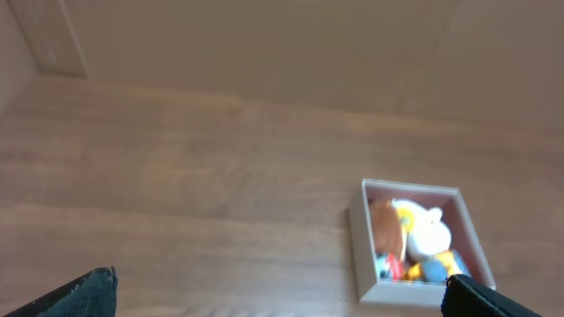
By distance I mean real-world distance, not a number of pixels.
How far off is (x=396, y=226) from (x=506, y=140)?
54.1 cm

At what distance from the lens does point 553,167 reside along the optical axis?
85.1 centimetres

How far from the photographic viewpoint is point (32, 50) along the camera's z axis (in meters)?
0.770

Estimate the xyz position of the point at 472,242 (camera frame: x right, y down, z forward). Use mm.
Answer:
(325, 143, 563)

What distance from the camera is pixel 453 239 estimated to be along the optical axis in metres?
0.605

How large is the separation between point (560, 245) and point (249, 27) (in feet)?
2.648

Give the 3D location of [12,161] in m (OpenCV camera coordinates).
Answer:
(-0.517, 0.006, 0.640)

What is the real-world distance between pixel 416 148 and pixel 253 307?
0.548 m

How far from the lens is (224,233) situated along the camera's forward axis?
60.5cm

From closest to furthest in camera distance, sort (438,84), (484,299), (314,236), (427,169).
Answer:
(484,299) → (314,236) → (427,169) → (438,84)

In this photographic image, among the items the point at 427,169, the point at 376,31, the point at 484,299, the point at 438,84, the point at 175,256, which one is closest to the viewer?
the point at 484,299

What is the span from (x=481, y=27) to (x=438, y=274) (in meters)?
0.545

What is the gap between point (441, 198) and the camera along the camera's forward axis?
638 millimetres

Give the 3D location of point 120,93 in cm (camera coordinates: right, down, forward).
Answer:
(-38.6, -15.5, 80.3)

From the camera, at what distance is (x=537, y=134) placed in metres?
0.928

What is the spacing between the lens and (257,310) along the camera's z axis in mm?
528

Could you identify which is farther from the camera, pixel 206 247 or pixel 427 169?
pixel 427 169

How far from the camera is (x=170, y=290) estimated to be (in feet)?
1.731

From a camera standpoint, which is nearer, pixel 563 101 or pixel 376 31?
pixel 376 31

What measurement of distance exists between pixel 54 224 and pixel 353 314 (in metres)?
0.531

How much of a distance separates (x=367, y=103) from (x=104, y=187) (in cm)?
64.6

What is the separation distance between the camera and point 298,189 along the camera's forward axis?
2.281ft

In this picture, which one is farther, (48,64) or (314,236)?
(48,64)
